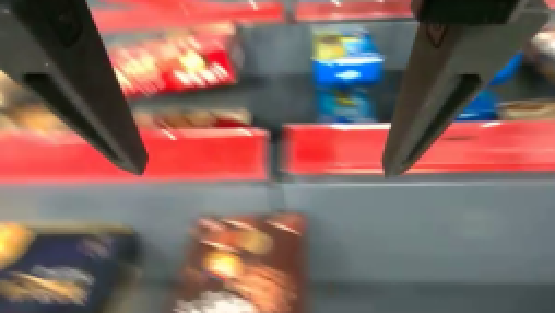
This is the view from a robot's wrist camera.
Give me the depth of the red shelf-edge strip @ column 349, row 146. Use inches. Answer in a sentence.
The depth of the red shelf-edge strip @ column 349, row 146 is 9.7 in.

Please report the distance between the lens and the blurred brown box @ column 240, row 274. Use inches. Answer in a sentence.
From the viewpoint of this photo, the blurred brown box @ column 240, row 274 is 9.0 in away.

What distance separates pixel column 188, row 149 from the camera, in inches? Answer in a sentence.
The distance from the camera to pixel column 188, row 149 comes out to 10.2 in.

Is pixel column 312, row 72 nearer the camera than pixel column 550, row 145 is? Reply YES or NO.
NO

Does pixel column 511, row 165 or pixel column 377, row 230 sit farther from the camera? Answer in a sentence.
Checking pixel column 511, row 165 against pixel column 377, row 230, the farther from the camera turns out to be pixel column 377, row 230.

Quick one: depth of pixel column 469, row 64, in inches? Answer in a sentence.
Pixel column 469, row 64 has a depth from the camera of 2.8 in.

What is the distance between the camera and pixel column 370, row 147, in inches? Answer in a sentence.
From where the picture was taken, pixel column 370, row 147 is about 9.6 in away.

